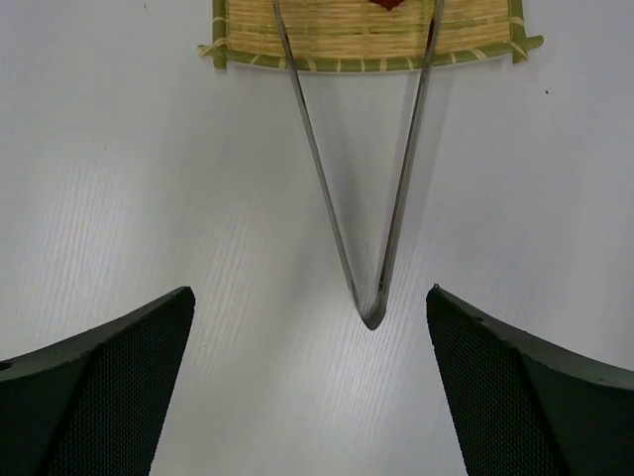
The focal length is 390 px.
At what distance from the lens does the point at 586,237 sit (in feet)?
0.908

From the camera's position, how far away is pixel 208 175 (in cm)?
27.9

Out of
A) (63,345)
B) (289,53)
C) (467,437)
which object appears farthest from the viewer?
(289,53)

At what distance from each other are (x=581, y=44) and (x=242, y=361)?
13.11 inches

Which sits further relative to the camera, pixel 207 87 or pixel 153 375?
pixel 207 87

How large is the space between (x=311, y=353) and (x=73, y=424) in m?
0.215

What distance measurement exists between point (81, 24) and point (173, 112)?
3.66 inches

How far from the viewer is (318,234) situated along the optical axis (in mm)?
279

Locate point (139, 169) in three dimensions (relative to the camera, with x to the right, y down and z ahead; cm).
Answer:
(-12.9, -5.2, 28.0)

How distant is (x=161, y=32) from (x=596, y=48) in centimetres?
31.1

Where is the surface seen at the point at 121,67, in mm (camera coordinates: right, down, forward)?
(-142, -126, 278)

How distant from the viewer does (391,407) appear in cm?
28.2

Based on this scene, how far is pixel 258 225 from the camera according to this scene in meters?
0.280

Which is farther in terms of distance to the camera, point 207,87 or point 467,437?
point 207,87

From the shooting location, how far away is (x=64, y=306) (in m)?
0.284

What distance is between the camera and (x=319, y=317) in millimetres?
281

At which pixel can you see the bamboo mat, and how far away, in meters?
[337,41], 0.269 meters

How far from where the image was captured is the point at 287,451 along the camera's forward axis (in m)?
0.284
